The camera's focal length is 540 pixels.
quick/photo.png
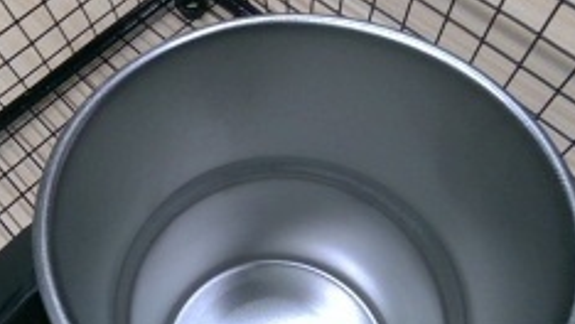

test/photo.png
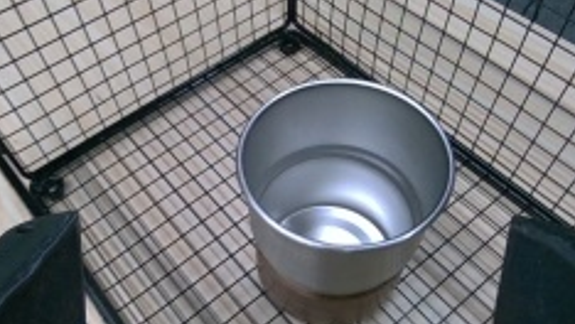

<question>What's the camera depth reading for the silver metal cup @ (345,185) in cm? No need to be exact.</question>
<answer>26</answer>
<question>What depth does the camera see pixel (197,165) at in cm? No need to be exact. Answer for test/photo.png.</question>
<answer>31</answer>
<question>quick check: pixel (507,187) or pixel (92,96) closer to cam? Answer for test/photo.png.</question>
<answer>pixel (507,187)</answer>
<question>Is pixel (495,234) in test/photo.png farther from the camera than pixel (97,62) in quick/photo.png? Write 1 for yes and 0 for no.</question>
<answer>1</answer>
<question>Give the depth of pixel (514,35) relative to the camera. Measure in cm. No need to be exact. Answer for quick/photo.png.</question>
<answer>24</answer>
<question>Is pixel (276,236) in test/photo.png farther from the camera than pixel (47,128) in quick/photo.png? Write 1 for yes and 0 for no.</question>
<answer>0</answer>
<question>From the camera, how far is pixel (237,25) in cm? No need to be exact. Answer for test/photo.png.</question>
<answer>37</answer>
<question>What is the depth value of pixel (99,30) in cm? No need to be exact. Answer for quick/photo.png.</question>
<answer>25</answer>
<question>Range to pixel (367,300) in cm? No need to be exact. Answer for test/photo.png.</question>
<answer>23</answer>
